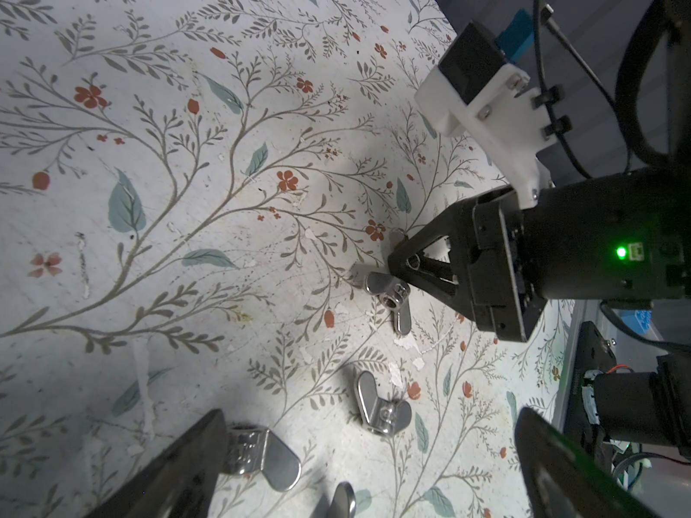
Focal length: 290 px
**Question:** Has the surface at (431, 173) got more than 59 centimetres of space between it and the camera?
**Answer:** No

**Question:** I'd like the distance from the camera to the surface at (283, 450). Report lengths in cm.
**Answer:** 14.3

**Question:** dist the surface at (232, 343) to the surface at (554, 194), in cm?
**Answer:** 18.4

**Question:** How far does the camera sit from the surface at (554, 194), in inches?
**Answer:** 5.5

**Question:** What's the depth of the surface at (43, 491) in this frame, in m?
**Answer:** 0.117

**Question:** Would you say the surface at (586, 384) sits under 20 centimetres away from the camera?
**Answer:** No

